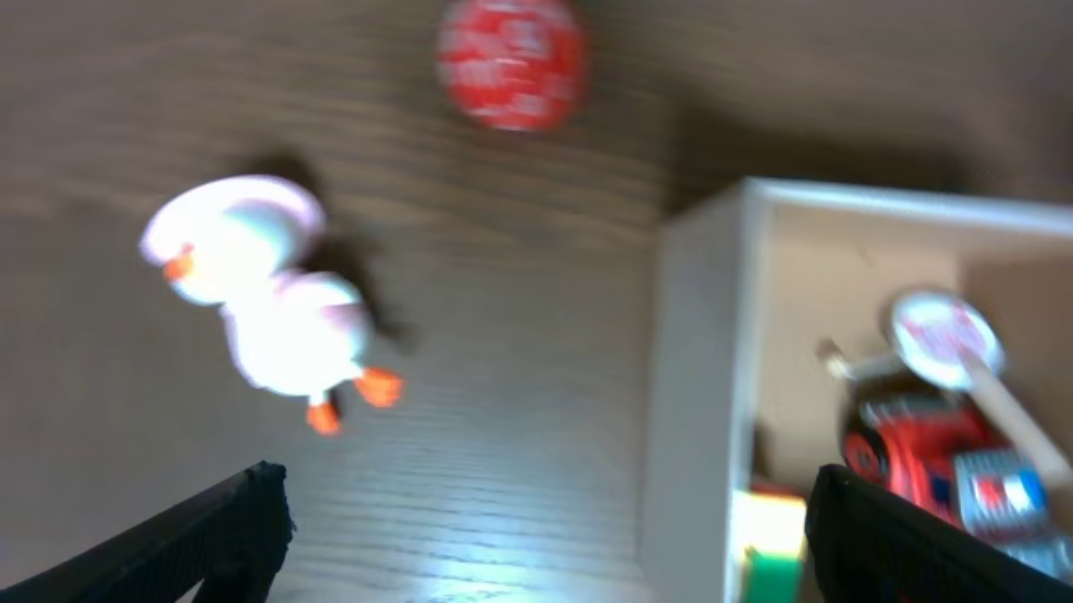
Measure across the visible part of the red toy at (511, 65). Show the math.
Real span ≈ 6.5 cm
Opposite edges: (440, 65), (584, 65)
Apparent span = 584 - 440 = 144 px
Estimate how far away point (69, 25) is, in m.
0.263
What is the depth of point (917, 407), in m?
0.273
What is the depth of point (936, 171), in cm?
31.6
